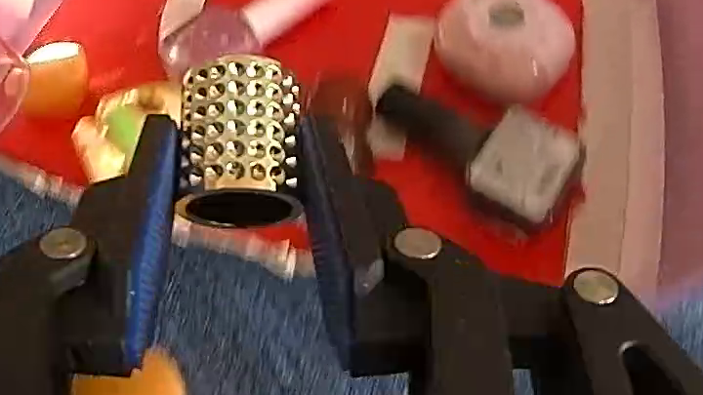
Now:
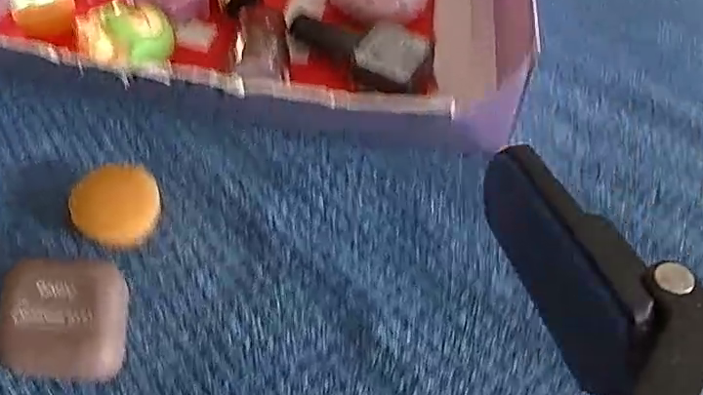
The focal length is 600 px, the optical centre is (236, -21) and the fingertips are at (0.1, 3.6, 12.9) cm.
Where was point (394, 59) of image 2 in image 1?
[526, 180]
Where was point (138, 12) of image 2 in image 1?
[158, 100]
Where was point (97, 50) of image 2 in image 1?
[98, 166]
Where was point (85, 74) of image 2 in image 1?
[80, 210]
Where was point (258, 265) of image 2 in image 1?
out of view
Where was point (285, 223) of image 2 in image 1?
out of view
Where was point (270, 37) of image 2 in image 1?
[348, 133]
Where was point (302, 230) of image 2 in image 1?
out of view
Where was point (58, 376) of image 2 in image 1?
out of view
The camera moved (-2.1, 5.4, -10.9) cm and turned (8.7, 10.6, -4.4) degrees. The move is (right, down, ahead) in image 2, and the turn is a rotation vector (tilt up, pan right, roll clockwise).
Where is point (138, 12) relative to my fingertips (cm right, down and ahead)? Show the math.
Same point in image 1: (158, 100)
Lens distortion: small
Corrected for the turn = (158, 100) rotated by (-8.7, -10.6, 4.4) degrees = (21, 195)
Parallax in y = 195 − 12 = 183 px
Pixels from centre = 195 − (-21) = 216 px
Depth = (focal length × move down − pixels from centre × move ahead) ÷ parallax = (600 × 5.4 − 216 × (-10.9)) ÷ 183 = (3240 − (-2354.4)) ÷ 183 = 5594.4 ÷ 183 = 30.6 cm
Right of the camera = (x − centre x) × depth ÷ focal length = (138 − 236) × 30.6 ÷ 600 = -5.0 cm
Down from the camera = (y − centre y) × depth ÷ focal length = (12 − (-21)) × 30.6 ÷ 600 = 1.7 cm
From the fingertips = (right, down, depth) − fingertips = (-5.0, 1.7, 30.6) − (0.1, 3.6, 12.9) = (-5.1, -1.9, 17.7) cm
Between the fingers? no
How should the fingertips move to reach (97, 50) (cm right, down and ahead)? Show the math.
Same point in image 1: (98, 166)
Lens distortion: small
Corrected for the turn = (98, 166) rotated by (-8.7, -10.6, 4.4) degrees = (-59, 271)
Parallax in y = 271 − 50 = 221 px
Pixels from centre = 271 − (-21) = 292 px
Depth = (focal length × move down − pixels from centre × move ahead) ÷ parallax = (600 × 5.4 − 292 × (-10.9)) ÷ 221 = (3240 − (-3182.8)) ÷ 221 = 6422.8 ÷ 221 = 29.1 cm
Right of the camera ≈ -6.9 cm
Down from the camera ≈ 3.5 cm
From the fingertips = (right, down, depth) − fingertips = (-6.9, 3.5, 29.1) − (0.1, 3.6, 12.9) = (-7.0, -0.1, 16.2) cm
Between the fingers? no
